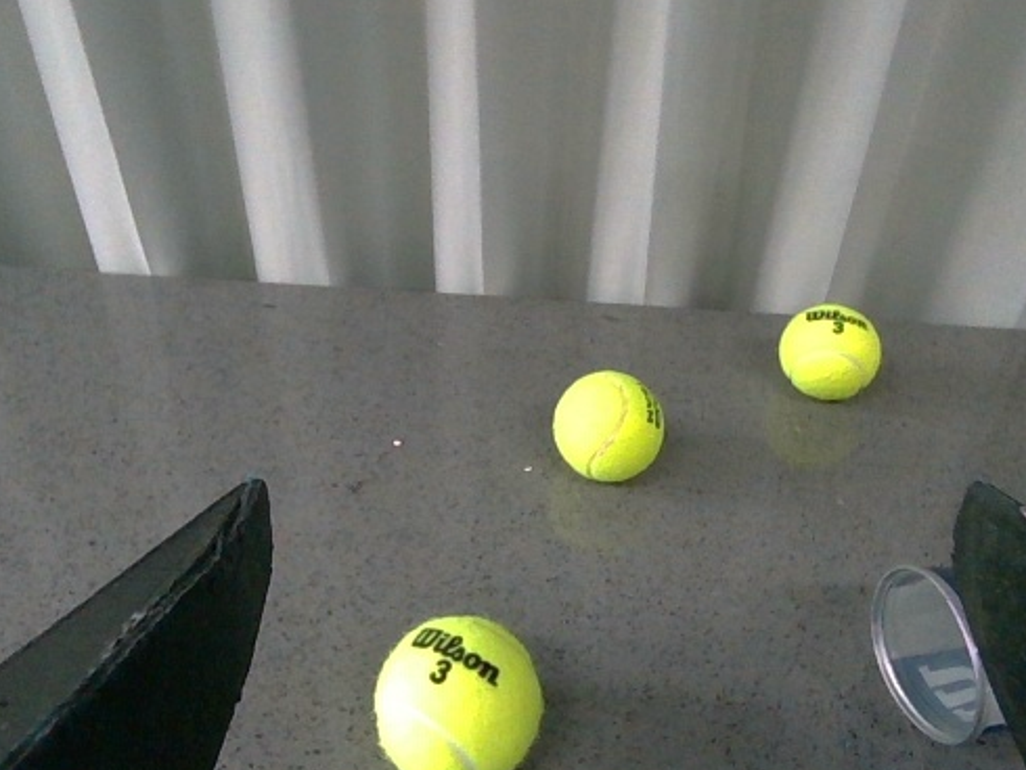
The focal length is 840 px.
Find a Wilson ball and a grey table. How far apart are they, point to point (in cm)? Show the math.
Wilson ball: at (455, 701), depth ≈ 32.0 cm
Grey table: at (112, 394), depth ≈ 57.2 cm
Offset in the image plane ≈ 27.8 cm
Depth offset = 57.2 - 32.0 = 25.2 cm
Total distance = √(offset in the image plane² + depth offset²) = √(27.8² + 25.2²) = 37.5 cm
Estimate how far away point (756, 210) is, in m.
0.687
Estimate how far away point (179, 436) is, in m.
0.537
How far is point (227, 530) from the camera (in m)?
0.087
